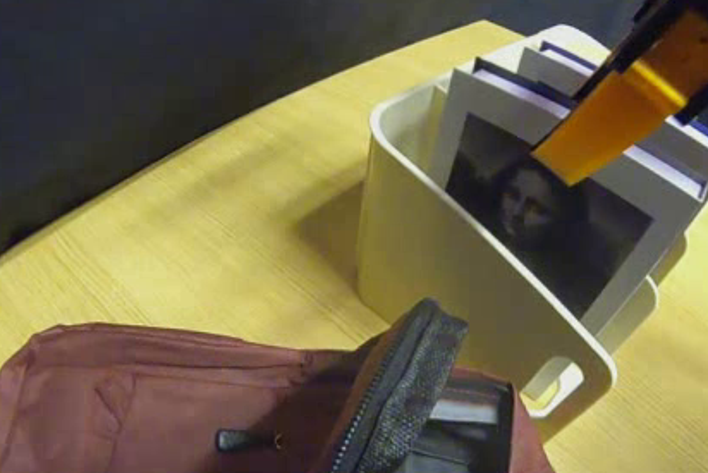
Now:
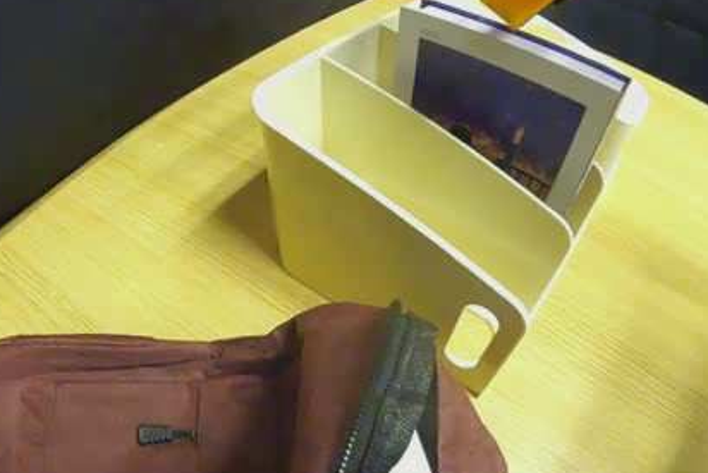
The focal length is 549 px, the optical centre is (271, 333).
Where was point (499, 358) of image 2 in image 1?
[574, 412]
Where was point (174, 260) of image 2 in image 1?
[243, 270]
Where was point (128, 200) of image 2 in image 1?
[202, 203]
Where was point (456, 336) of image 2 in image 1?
[533, 383]
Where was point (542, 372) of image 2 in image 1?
[601, 428]
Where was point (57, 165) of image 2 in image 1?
[134, 159]
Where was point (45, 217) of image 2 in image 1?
[113, 210]
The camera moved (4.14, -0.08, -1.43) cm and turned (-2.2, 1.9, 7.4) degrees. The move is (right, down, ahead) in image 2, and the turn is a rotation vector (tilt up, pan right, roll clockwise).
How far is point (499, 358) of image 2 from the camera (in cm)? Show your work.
Same point in image 1: (574, 412)
Lens distortion: too large to triangulate
Estimated depth ≈ 35.3 cm
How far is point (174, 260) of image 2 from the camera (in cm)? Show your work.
Same point in image 1: (243, 270)
Lens distortion: too large to triangulate
Estimated depth ≈ 50.2 cm
